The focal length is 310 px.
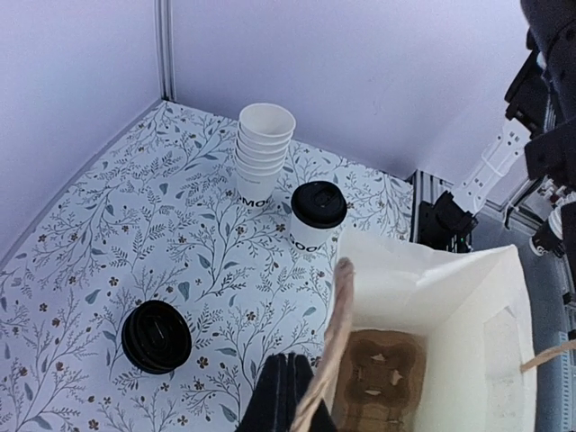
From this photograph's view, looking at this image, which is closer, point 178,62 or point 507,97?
point 507,97

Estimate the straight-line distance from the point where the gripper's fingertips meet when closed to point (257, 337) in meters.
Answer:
0.373

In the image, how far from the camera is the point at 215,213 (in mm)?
566

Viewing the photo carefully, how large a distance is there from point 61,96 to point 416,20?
2.364ft

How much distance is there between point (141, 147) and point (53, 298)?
389 millimetres

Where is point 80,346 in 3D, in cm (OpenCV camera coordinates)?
(-31.5, 20.6, 36.9)

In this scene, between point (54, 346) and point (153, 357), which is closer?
point (153, 357)

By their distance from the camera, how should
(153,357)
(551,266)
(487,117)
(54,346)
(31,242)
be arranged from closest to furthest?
(153,357) → (54,346) → (31,242) → (487,117) → (551,266)

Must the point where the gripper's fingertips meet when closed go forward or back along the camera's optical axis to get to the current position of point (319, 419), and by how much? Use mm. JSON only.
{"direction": "back", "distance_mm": 36}

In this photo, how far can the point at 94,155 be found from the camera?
0.612 metres

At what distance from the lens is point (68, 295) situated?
41.2cm

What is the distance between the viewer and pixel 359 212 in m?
0.626

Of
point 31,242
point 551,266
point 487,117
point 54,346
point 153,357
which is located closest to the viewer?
point 153,357

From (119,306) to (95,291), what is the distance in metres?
0.053

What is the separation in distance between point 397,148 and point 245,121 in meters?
0.445

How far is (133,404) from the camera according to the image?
0.337 m

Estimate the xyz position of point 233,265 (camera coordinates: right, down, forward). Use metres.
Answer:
(-0.087, 0.091, 0.506)

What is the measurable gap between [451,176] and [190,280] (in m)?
0.682

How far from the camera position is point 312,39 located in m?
0.599

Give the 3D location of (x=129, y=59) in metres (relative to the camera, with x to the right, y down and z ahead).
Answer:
(-0.373, -0.363, 0.607)

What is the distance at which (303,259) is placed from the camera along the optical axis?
536mm

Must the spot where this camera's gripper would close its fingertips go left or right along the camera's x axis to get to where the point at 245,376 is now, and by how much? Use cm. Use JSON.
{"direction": "left", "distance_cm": 5.8}

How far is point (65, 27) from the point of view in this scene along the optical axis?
1.291 feet

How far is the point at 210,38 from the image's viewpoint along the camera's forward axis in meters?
0.662

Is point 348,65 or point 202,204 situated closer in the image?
point 202,204

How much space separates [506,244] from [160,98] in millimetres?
1021

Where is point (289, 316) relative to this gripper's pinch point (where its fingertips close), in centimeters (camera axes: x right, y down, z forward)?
(0.6, 11.3, 37.2)
